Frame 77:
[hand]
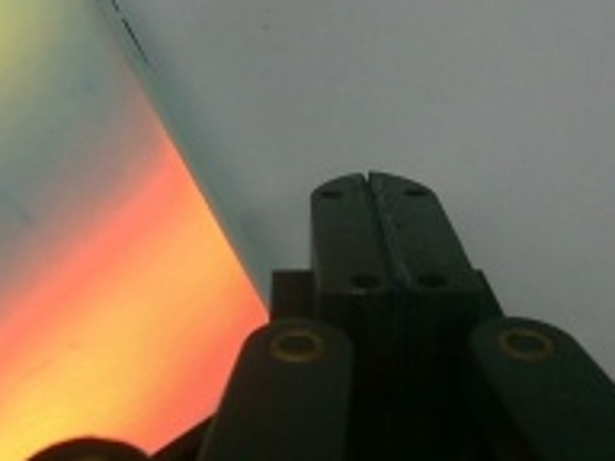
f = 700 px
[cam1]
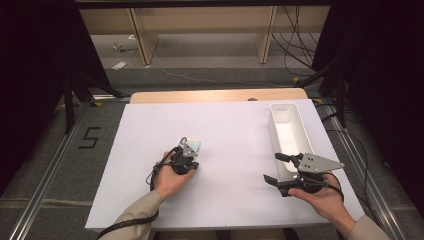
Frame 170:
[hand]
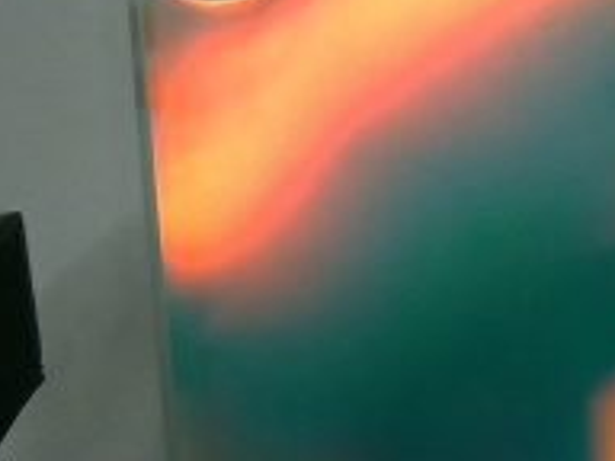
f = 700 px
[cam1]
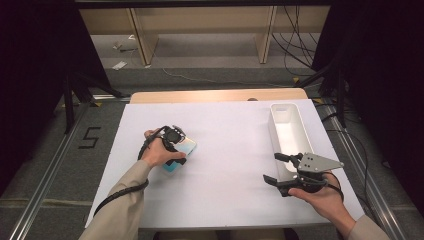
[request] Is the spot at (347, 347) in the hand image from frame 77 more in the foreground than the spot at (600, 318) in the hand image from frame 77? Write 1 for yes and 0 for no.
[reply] 1
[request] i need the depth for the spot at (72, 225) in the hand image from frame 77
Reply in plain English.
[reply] The scene depth at the spot at (72, 225) in the hand image from frame 77 is 3.9 in.
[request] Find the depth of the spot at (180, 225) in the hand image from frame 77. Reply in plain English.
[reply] The scene depth at the spot at (180, 225) in the hand image from frame 77 is 3.8 in.
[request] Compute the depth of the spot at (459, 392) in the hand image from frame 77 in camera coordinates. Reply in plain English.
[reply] The z-distance from the camera to the spot at (459, 392) in the hand image from frame 77 is 3.0 in.
